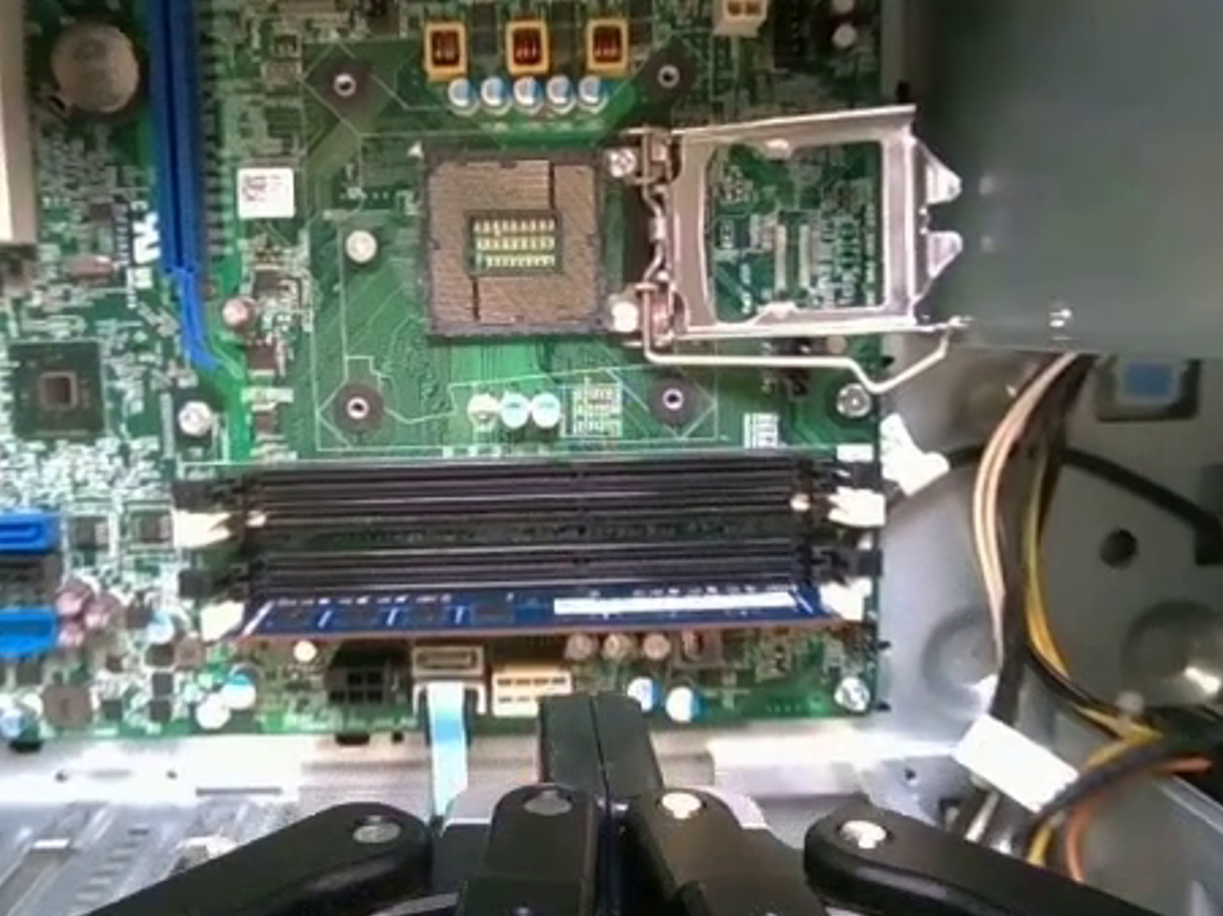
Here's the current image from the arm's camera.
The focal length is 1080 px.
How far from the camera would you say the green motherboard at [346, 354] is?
In camera coordinates, the green motherboard at [346, 354] has a depth of 25.6 centimetres.
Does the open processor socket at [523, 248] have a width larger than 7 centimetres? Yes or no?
No
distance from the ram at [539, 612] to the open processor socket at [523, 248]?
The ram at [539, 612] and the open processor socket at [523, 248] are 8.4 centimetres apart.
